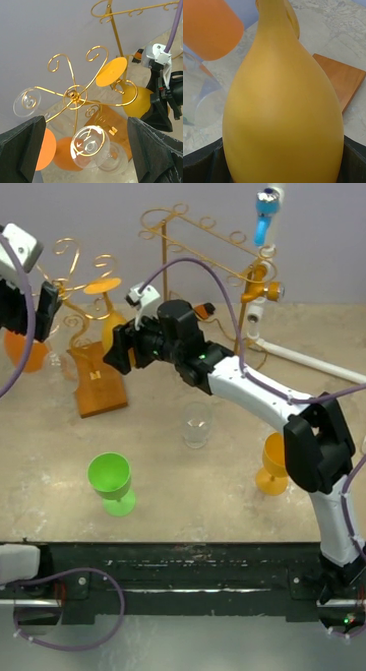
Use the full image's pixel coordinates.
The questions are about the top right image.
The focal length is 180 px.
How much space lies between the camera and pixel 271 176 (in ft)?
0.247

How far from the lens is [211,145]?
0.104 meters

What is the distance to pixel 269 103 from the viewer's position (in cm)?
7.0

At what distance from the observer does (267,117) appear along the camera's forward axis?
7.0 cm

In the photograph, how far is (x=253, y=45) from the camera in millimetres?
76

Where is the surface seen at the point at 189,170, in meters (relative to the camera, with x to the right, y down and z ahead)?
(-0.029, 0.027, 0.063)

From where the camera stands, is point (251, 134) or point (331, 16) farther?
point (331, 16)

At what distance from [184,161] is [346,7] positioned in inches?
20.27

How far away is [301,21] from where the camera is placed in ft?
1.620

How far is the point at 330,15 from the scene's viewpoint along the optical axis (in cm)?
47.0

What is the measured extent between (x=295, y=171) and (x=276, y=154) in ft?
0.037

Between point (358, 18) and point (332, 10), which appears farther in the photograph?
point (332, 10)

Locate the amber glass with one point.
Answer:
[282, 116]

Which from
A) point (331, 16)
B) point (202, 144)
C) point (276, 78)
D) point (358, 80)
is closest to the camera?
point (276, 78)

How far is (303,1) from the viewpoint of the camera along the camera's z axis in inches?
20.82

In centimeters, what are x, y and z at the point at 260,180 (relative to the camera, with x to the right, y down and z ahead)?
(-0.6, 3.8, 7.7)

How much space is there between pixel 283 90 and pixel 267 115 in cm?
1.1

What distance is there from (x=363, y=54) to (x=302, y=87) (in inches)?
14.73
